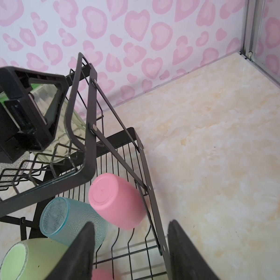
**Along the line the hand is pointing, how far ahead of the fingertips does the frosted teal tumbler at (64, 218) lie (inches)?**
The frosted teal tumbler at (64, 218) is 4.3 inches ahead.

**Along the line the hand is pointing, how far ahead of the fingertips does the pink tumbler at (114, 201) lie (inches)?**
The pink tumbler at (114, 201) is 4.6 inches ahead.

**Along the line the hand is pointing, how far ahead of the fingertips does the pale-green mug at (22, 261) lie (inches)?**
The pale-green mug at (22, 261) is 3.2 inches ahead.

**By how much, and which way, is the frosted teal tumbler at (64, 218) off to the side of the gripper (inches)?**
Around 4.0 inches to the left.

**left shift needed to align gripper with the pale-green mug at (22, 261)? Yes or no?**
Yes

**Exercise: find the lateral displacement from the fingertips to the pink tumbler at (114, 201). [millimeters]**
20 millimeters to the left.

